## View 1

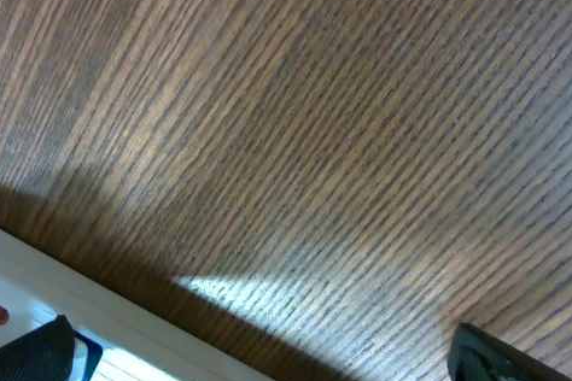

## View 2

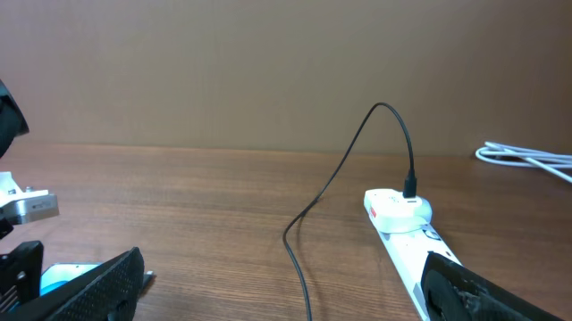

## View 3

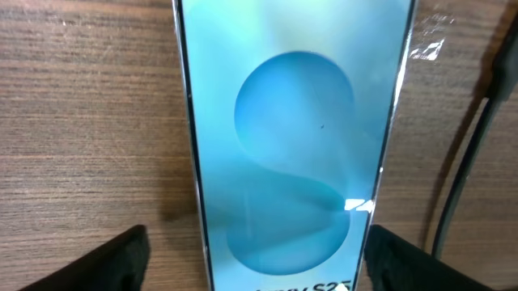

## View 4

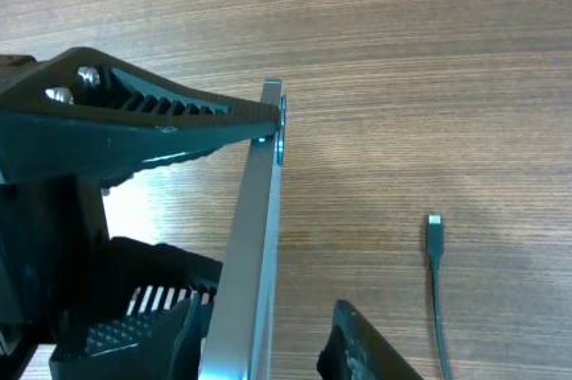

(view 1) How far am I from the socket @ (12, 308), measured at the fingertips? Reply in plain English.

The fingertips are 7.0 cm from the socket @ (12, 308).

